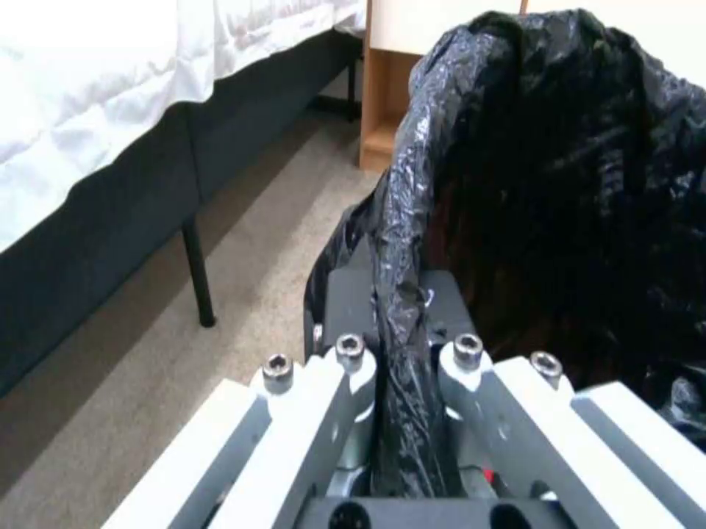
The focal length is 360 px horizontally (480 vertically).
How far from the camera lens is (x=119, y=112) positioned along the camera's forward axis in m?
0.323

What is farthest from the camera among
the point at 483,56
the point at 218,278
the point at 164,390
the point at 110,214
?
the point at 218,278

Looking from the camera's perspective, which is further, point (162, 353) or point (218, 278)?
point (218, 278)

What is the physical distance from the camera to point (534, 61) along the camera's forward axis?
0.156 metres

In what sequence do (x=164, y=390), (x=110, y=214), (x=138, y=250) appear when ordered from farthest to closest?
(x=164, y=390)
(x=138, y=250)
(x=110, y=214)

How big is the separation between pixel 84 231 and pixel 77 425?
0.942ft

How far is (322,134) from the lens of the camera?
1.288 meters

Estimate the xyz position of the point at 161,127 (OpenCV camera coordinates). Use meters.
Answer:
(-0.233, -0.126, 0.439)

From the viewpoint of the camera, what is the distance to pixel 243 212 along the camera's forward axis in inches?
36.28

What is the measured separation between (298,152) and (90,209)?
2.783 feet

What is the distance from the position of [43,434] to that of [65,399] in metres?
0.046

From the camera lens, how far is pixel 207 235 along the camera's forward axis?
84.5 centimetres

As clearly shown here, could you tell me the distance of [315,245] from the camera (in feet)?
2.781

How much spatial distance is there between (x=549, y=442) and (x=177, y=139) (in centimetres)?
50.8

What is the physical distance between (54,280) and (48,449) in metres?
0.273

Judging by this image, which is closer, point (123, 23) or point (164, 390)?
point (123, 23)

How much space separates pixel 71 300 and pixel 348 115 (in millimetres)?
1163

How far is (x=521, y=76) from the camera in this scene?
0.517 feet

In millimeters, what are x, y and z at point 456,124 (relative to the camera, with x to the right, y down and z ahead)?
(41, -41, 140)

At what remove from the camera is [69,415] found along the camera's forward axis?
1.731 feet

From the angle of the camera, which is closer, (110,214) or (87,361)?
(110,214)

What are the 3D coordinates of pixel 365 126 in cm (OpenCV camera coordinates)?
(4.2, -30.8, 107.4)

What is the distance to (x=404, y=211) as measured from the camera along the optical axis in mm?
115
